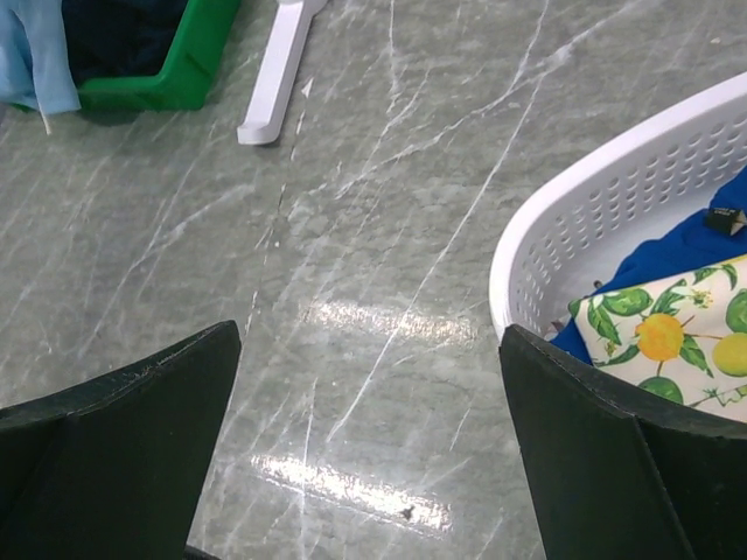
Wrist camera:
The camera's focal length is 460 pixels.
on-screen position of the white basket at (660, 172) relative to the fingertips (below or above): above
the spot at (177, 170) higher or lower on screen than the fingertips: higher
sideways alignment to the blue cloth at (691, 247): 18 centimetres to the right
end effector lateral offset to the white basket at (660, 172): 16 centimetres to the right
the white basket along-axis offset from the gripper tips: 13 centimetres
